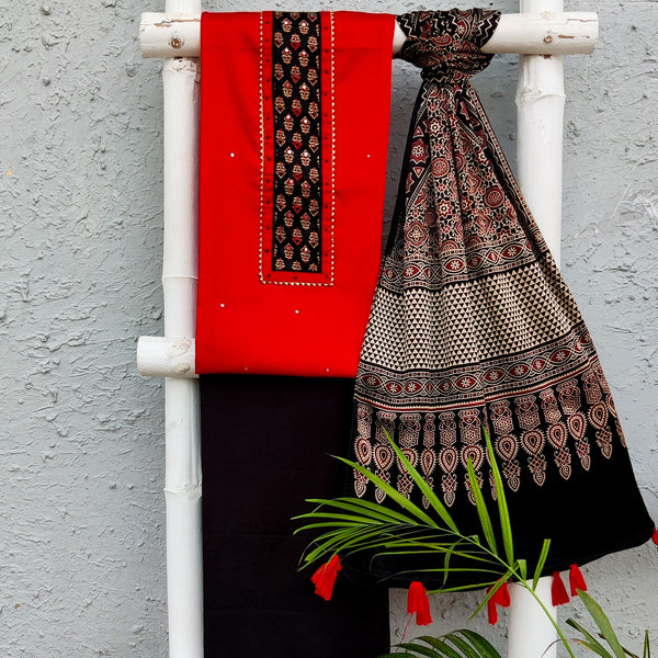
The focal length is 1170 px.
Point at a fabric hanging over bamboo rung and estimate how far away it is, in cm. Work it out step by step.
Position in the image: (485, 338)
Edges: (415, 13), (529, 562)
Size in pixels = sqrt((529 - 415)^2 + (562 - 13)^2) = 561 px
Physical size ≈ 85.3 cm
Depth = focal length * physical size / size in pixels = 1170 * 85.3 / 561 = 177.9 cm
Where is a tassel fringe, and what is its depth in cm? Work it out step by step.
Position in the image: (498, 601)
Edges: (489, 623), (506, 580)
Size in pixels = sqrt((506 - 489)^2 + (623 - 580)^2) = 46 px
Physical size ≈ 6.7 cm
Depth = focal length * physical size / size in pixels = 1170 * 6.7 / 46 = 170.4 cm
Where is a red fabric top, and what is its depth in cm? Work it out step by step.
Position in the image: (246, 200)
Edges: (275, 371), (305, 25)
Size in pixels = sqrt((305 - 275)^2 + (371 - 25)^2) = 347 px
Physical size ≈ 53.2 cm
Depth = focal length * physical size / size in pixels = 1170 * 53.2 / 347 = 179.4 cm
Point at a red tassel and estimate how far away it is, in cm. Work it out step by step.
Position in the image: (327, 578)
Edges: (319, 596), (336, 555)
Size in pixels = sqrt((336 - 319)^2 + (596 - 555)^2) = 44 px
Physical size ≈ 6.4 cm
Depth = focal length * physical size / size in pixels = 1170 * 6.4 / 44 = 170.2 cm
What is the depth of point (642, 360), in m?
1.945
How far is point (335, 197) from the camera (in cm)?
179.4
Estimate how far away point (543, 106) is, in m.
1.780
